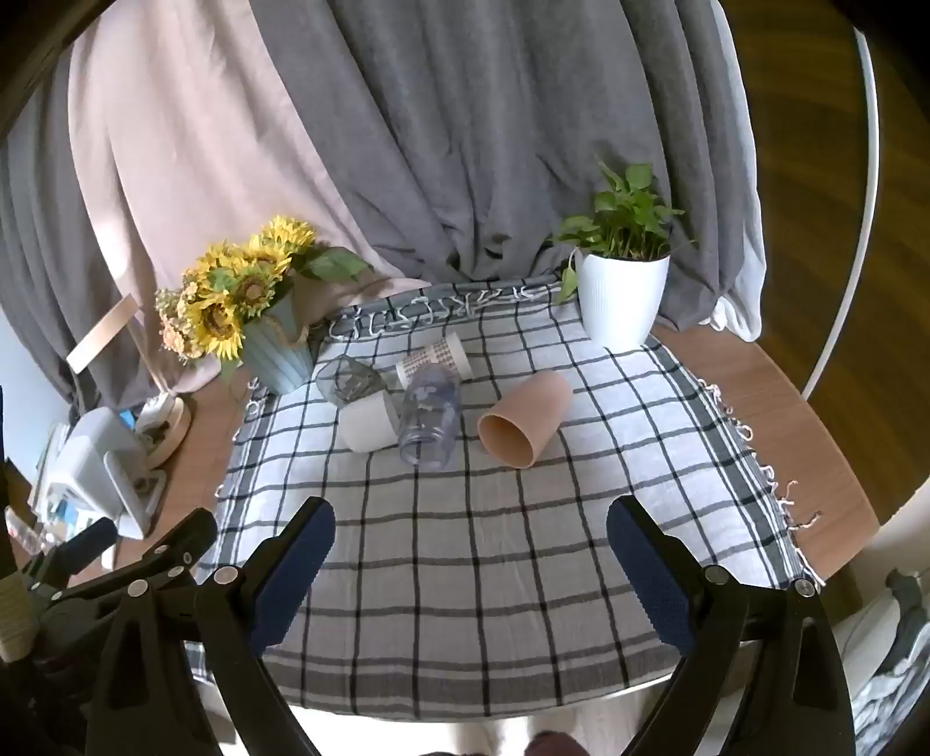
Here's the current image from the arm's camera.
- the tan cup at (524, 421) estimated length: 119 millimeters
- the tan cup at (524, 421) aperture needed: 68 millimeters
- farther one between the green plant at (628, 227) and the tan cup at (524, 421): the green plant
